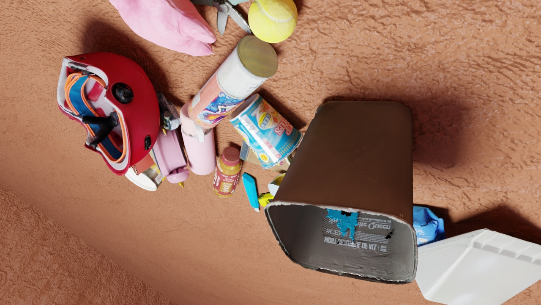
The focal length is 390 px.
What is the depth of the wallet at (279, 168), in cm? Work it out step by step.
Edge pixels: (240, 152), (291, 162)
Actual size ≈ 10.8 cm
Apparent size = √((291 - 240)² + (162 - 152)²) = 52 px
Depth = focal length × actual size / apparent size = 390 × 10.8 / 52 = 81.0 cm
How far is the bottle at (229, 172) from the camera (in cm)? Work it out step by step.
Edge pixels: (232, 146), (223, 197)
Actual size ≈ 12.2 cm
Apparent size = √((232 - 223)² + (197 - 146)²) = 52 px
Depth = focal length × actual size / apparent size = 390 × 12.2 / 52 = 91.5 cm
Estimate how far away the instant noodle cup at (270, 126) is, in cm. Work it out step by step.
Edge pixels: (242, 103), (287, 157)
Actual size ≈ 12.5 cm
Apparent size = √((287 - 242)² + (157 - 103)²) = 70 px
Depth = focal length × actual size / apparent size = 390 × 12.5 / 70 = 69.6 cm
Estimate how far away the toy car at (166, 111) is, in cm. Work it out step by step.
Edge pixels: (161, 92), (169, 130)
Actual size ≈ 8.0 cm
Apparent size = √((169 - 161)² + (130 - 92)²) = 39 px
Depth = focal length × actual size / apparent size = 390 × 8.0 / 39 = 80.0 cm
